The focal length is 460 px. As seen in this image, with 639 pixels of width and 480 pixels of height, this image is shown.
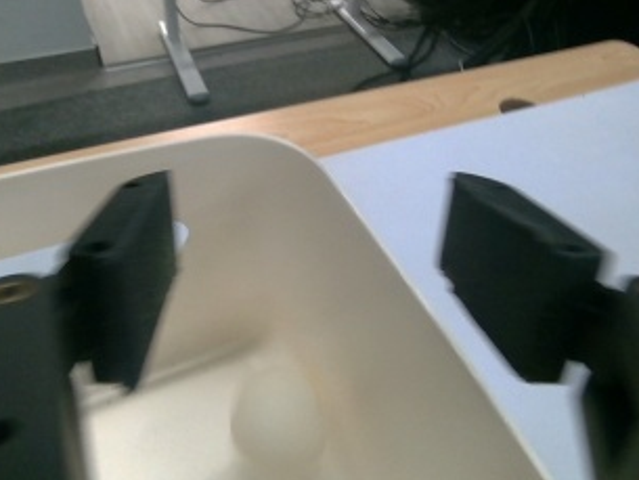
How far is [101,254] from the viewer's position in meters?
0.075

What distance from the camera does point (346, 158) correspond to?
1.293 feet

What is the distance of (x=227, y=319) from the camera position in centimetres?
24.9

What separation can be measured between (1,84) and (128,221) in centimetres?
178.9

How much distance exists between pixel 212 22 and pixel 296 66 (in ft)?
1.506

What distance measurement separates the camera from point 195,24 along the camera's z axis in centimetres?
185.4

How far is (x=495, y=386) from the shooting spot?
10.85 inches

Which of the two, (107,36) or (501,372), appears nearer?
(501,372)

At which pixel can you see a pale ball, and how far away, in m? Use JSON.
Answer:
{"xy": [277, 418], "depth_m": 0.238}

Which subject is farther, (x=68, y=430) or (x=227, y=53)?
(x=227, y=53)

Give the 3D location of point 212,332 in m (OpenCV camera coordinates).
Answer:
(-0.061, 0.052, 0.251)

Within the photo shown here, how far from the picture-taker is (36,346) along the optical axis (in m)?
0.059

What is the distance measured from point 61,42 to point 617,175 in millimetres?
1696

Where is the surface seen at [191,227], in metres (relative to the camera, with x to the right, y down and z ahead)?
(-0.056, -0.005, 0.196)

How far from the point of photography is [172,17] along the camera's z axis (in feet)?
5.241

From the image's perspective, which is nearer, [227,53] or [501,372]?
[501,372]

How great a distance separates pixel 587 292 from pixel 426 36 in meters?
2.136

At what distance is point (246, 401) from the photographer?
0.247 metres
